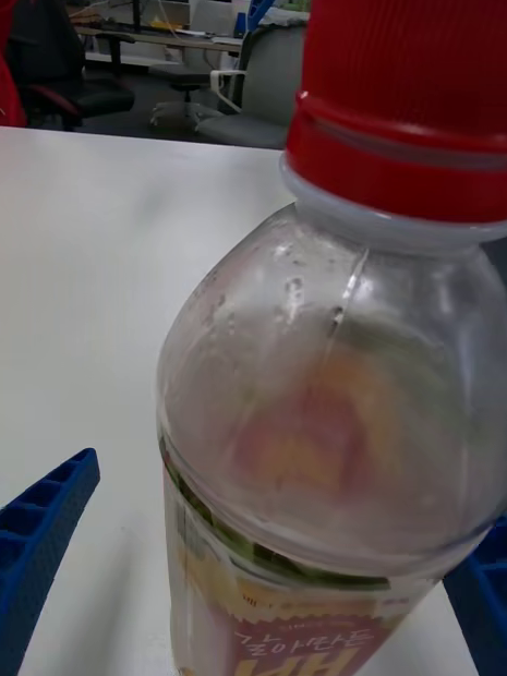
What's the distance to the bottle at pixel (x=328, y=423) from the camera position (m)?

approx. 0.057 m

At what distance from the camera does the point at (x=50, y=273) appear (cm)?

approx. 36.3 cm

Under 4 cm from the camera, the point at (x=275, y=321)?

no

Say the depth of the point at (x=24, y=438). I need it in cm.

approx. 23.6 cm

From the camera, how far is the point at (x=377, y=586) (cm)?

approx. 6.7 cm

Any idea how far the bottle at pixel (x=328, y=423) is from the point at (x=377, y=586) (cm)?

approx. 3.0 cm

